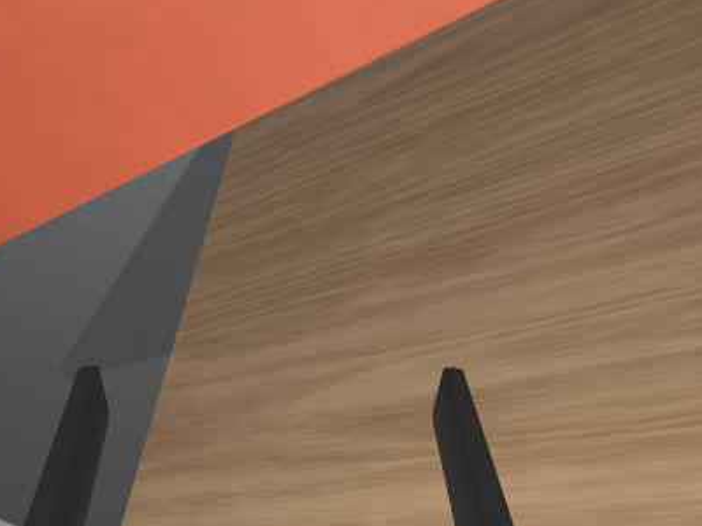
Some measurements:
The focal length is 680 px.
I'm wondering how far the spot at pixel (132, 58) is from the spot at pixel (88, 177). (in cm)
12.5

The spot at pixel (230, 262) — depth (cm)?
99.4

Tell me how far into the scene the spot at pixel (336, 90) sits, measured from the camera. (in cm)
111.0

Camera-to-spot at pixel (137, 35) range (cm)?
38.7

